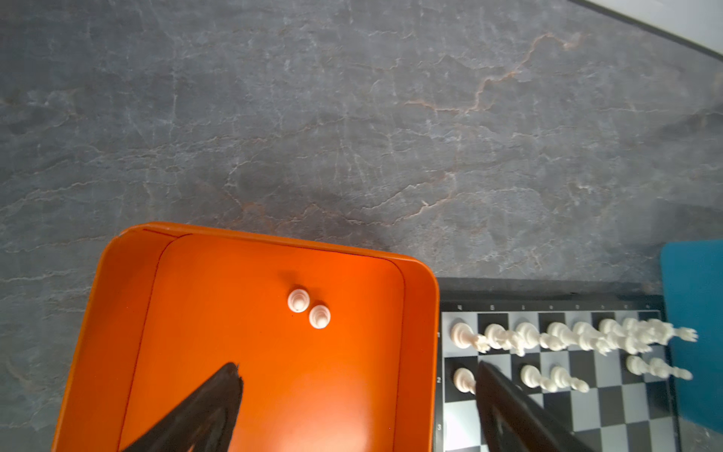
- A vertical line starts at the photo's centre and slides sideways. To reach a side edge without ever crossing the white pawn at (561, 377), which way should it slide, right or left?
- left
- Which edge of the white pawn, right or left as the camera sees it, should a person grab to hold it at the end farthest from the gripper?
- right
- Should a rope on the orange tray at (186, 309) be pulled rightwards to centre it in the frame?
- yes
